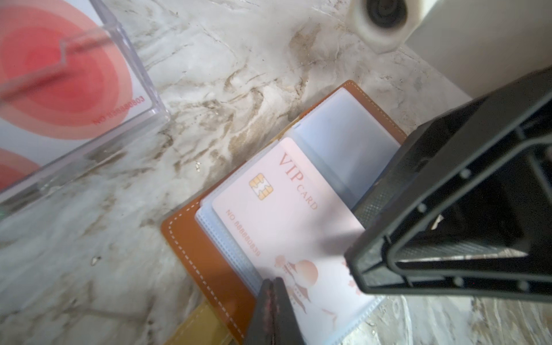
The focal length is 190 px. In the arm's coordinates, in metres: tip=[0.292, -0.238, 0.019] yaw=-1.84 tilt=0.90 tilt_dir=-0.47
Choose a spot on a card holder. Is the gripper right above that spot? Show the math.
Card holder: at (185, 230)
Spot straight below the gripper: (265, 291)
Gap right in the picture ~ -0.045 m
Gap up in the picture ~ 0.028 m
Picture right, in the arm's axes = (cos(yaw), sin(yaw)) = (cos(-1.84), sin(-1.84)) = (-0.266, -0.964)
Picture up, in the arm's axes = (-sin(yaw), cos(yaw)) = (0.964, -0.266)
Move = gap right * picture right + gap up * picture up = -0.045 * (-0.266, -0.964) + 0.028 * (0.964, -0.266) = (0.039, 0.036) m
Target = tip + move = (0.292, -0.238) + (0.039, 0.036) = (0.331, -0.202) m
Length of the move = sqrt(0.039**2 + 0.036**2) = 0.053 m
Lined up (within 0.02 m)? 0.053 >= 0.02, so no
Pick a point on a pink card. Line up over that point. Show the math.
Pink card: at (287, 215)
Spot straight below the gripper: (265, 291)
Gap right in the picture ~ 0.004 m
Gap up in the picture ~ 0.033 m
Picture right, in the arm's axes = (cos(yaw), sin(yaw)) = (cos(-1.84), sin(-1.84)) = (-0.266, -0.964)
Picture up, in the arm's axes = (-sin(yaw), cos(yaw)) = (0.964, -0.266)
Move = gap right * picture right + gap up * picture up = 0.004 * (-0.266, -0.964) + 0.033 * (0.964, -0.266) = (0.031, -0.013) m
Target = tip + move = (0.292, -0.238) + (0.031, -0.013) = (0.323, -0.251) m
Length of the move = sqrt(0.031**2 + (-0.013)**2) = 0.034 m
Already lined up (within 0.02 m)? 0.034 >= 0.02, so no
